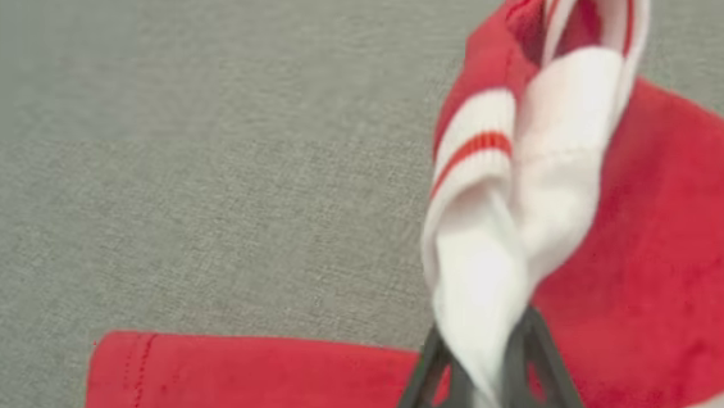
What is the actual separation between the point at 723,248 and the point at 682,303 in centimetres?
2.2

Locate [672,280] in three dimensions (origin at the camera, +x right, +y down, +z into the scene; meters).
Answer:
(0.091, 0.022, 0.173)

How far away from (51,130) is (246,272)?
0.497 ft

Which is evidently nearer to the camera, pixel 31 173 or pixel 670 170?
pixel 670 170

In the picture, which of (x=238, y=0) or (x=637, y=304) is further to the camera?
(x=238, y=0)

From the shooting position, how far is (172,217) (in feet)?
0.899

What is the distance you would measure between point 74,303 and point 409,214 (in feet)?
0.448

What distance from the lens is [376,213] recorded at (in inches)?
9.57

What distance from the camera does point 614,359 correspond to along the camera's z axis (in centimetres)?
16.3

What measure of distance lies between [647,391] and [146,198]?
21.7 centimetres

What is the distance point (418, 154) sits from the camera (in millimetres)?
252

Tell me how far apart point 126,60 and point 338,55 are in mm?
121

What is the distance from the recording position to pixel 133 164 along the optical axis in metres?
0.301

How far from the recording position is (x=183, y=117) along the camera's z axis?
0.311m

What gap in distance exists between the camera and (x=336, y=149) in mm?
268

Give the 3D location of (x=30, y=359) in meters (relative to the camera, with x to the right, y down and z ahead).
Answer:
(-0.125, 0.060, 0.252)

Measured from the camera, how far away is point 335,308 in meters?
0.224

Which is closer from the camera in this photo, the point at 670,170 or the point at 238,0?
the point at 670,170

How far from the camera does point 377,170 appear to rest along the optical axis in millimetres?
255

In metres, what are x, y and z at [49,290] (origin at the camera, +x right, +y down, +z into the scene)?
(-0.125, 0.036, 0.271)

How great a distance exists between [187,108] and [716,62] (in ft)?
0.757
